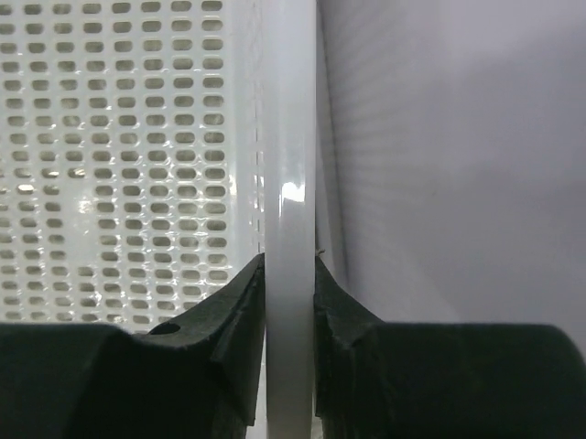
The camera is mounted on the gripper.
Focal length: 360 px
Operator: camera to the spot at (338, 168) distance pls
(in inches)
Robot: 10.6 inches.
Operator: Give me the range from the camera to the spot at (186, 147). (in inches)
Robot: 8.5 inches.
Operator: Tell me how far into the scene the spot at (127, 278) sits, measured from the camera. (in inches)
Robot: 9.0 inches.
Operator: Relative to the camera, is the spot at (212, 230) nearer than the spot at (358, 275)? (yes/no)
Robot: Yes.
